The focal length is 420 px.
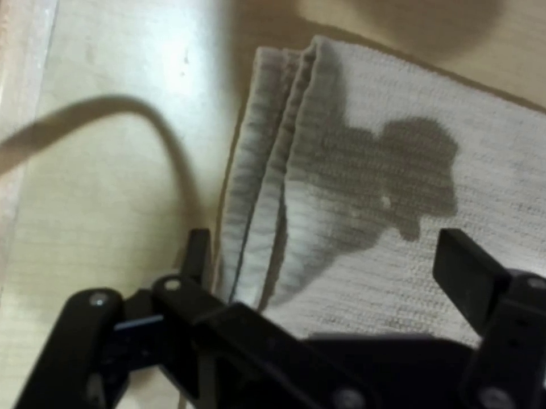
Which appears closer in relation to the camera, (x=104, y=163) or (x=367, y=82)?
(x=104, y=163)

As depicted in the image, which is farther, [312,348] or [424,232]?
[424,232]

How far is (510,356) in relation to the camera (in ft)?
0.28

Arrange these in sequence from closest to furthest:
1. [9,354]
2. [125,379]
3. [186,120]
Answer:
1. [125,379]
2. [9,354]
3. [186,120]

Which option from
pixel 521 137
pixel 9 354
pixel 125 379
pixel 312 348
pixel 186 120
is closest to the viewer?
pixel 312 348

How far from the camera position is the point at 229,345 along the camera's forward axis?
0.280 ft

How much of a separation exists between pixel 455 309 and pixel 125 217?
0.14 metres

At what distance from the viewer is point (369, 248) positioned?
178mm

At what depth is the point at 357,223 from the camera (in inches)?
6.89

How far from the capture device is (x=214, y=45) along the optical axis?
17.7 cm

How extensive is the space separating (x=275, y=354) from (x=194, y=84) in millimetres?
124

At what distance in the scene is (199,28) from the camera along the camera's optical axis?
17.5 centimetres

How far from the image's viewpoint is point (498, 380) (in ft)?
0.25

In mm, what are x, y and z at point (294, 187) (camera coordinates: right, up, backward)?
(9, 7, -167)

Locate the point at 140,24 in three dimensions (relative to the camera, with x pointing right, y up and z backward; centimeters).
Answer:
(-5.4, 7.4, -16.7)

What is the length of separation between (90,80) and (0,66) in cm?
3.1

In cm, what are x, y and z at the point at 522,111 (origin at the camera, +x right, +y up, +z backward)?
(11.4, 4.3, -20.0)

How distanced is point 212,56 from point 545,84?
0.18m

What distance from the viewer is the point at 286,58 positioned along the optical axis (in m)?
0.17

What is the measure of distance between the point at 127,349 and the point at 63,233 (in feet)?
0.21

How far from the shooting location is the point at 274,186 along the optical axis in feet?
0.54

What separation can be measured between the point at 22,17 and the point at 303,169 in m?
0.12

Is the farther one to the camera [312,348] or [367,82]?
[367,82]
